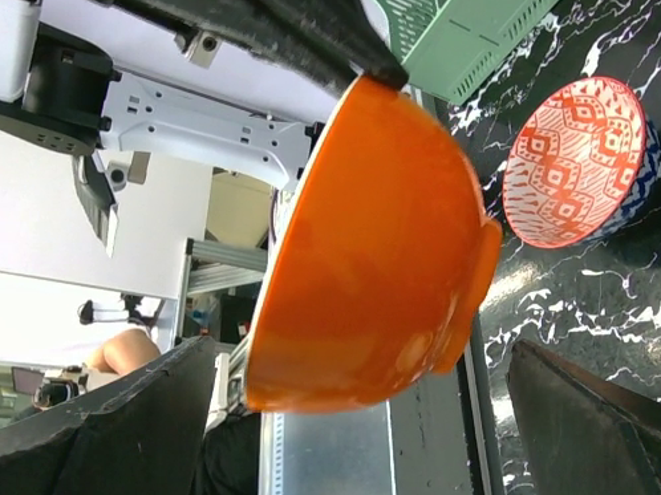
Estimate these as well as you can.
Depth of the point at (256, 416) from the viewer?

Around 108.3 cm

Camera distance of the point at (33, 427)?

Around 8.4 cm

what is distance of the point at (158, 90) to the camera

Around 50.6 cm

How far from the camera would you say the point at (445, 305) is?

Around 14.0 cm

